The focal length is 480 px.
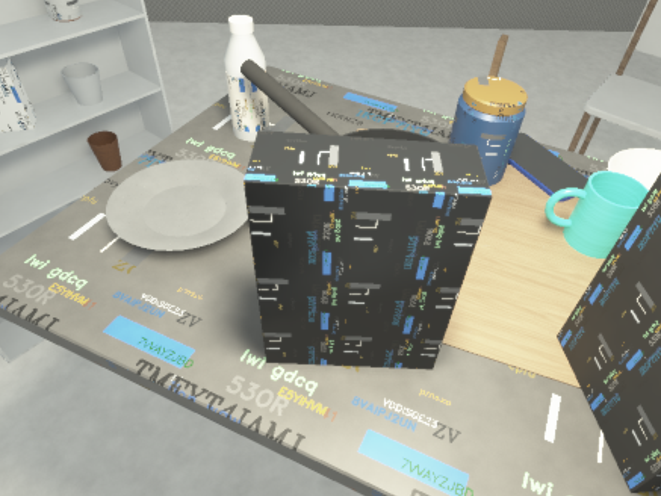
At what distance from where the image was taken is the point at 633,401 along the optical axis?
1.201ft

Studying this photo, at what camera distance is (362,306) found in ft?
1.27

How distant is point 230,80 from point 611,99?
1.81 meters

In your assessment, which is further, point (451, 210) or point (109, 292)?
point (109, 292)

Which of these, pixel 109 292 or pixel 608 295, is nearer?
pixel 608 295

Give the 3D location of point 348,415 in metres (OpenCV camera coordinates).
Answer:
(0.016, 0.147, 0.418)

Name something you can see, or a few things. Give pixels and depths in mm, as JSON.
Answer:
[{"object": "bottle", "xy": [241, 91], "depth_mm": 665}, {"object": "plate", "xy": [179, 204], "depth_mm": 605}, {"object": "box", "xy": [360, 245], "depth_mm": 339}]

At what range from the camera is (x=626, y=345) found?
1.223 ft

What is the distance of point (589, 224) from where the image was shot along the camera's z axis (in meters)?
0.54

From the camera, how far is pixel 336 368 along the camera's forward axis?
45.1 cm

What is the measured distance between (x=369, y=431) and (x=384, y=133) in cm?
33.9

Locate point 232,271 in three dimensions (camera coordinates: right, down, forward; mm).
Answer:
(-106, 26, 535)

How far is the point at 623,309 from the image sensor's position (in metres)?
0.38

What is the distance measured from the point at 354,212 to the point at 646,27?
2221 millimetres

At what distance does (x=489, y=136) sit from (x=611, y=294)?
27.1cm

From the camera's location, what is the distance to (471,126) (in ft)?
1.96

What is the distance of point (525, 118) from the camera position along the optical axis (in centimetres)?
268.2

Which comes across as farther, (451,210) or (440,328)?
(440,328)
